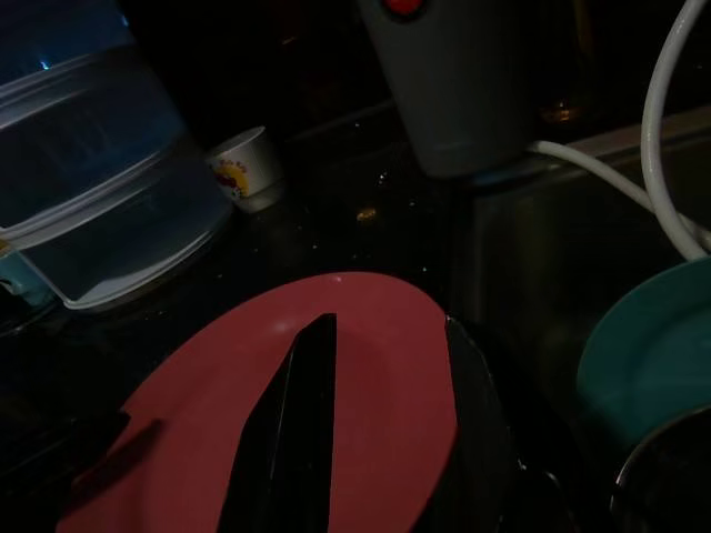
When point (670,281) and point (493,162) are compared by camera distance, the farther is point (493,162).
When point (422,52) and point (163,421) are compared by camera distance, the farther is point (422,52).
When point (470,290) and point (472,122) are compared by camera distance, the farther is point (472,122).
